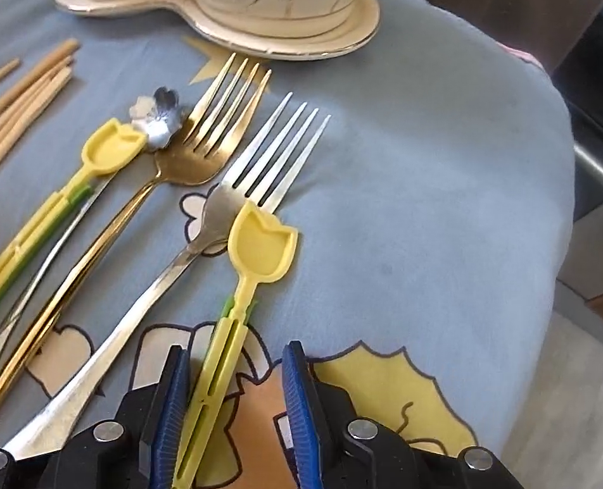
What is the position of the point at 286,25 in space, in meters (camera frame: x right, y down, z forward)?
(-0.003, -0.094, 0.149)

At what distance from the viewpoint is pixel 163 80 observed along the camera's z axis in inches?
6.42

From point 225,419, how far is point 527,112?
223 mm

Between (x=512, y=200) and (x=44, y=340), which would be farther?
(x=512, y=200)

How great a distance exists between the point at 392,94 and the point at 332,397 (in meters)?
0.145

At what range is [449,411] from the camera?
12.9 centimetres

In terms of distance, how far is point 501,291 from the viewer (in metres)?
0.151

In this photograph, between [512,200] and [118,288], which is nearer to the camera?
[118,288]

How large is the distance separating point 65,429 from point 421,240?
0.152 meters

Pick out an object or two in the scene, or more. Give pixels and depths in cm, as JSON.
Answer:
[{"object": "yellow spoon", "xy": [261, 247], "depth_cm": 13.9}, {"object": "counter", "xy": [428, 198], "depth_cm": 16.0}]

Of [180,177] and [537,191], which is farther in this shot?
[537,191]

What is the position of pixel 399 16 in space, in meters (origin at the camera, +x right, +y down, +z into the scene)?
(0.063, -0.134, 0.199)

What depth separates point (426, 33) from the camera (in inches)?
7.82

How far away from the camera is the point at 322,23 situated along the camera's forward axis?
0.501 ft

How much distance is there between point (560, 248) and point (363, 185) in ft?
0.363

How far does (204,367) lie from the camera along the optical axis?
0.120 m

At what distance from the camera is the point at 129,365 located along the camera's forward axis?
4.66 inches

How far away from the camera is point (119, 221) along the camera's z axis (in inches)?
5.29
